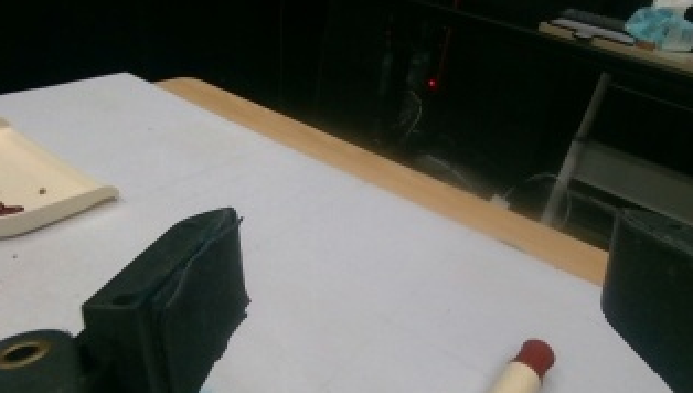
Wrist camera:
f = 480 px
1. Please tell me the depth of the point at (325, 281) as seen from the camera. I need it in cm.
I'd estimate 35.0 centimeters.
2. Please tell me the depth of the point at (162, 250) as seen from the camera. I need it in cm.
I'd estimate 8.3 centimeters.
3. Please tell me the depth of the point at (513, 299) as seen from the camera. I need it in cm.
I'd estimate 35.4 centimeters.
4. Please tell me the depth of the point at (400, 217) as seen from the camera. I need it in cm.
I'd estimate 43.6 centimeters.
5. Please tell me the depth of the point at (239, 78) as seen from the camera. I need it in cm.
I'd estimate 171.1 centimeters.
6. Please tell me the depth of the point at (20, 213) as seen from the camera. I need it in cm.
I'd estimate 35.4 centimeters.
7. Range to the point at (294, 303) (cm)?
Somewhere near 32.8 centimeters.
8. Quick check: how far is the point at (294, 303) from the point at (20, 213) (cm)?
20.4 centimeters
